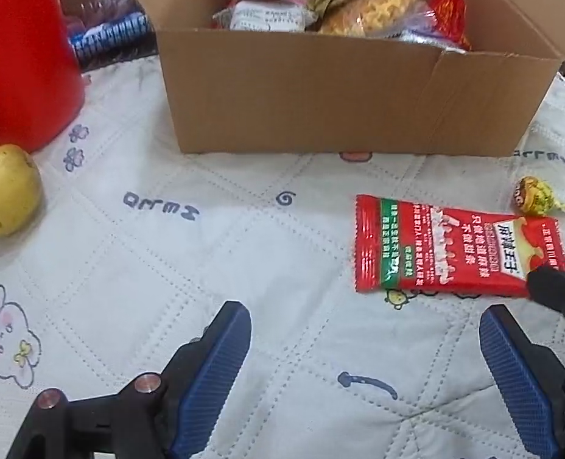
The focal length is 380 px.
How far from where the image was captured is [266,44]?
6.36 inches

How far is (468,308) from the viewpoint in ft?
0.568

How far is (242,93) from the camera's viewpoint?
189 mm

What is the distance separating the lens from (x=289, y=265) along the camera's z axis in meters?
0.191

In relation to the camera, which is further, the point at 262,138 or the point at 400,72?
the point at 262,138

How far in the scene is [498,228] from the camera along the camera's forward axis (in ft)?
0.624

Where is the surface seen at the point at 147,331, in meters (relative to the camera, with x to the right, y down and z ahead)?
(-0.068, 0.050, 0.173)

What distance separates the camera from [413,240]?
18.8cm

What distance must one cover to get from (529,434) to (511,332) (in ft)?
0.103

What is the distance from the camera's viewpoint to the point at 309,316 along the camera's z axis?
0.176 m

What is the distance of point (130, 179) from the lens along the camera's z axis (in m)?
0.223

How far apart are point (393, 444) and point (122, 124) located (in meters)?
0.261

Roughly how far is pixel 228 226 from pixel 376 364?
10.5cm

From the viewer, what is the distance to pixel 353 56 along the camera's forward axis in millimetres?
163

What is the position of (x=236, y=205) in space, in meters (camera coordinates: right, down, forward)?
(-0.026, -0.013, 0.211)

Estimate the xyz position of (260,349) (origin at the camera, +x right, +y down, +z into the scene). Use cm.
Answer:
(-1.2, 5.6, 16.8)

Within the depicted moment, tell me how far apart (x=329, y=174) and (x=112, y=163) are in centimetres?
14.4

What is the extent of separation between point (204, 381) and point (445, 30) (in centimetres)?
29.0

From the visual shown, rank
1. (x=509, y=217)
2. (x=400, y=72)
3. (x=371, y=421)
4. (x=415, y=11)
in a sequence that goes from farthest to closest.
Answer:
(x=415, y=11) → (x=509, y=217) → (x=400, y=72) → (x=371, y=421)

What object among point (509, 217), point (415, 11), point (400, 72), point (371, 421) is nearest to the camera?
point (371, 421)

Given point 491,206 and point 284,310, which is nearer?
point 284,310

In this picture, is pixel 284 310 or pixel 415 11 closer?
pixel 284 310

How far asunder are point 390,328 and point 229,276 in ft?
0.273
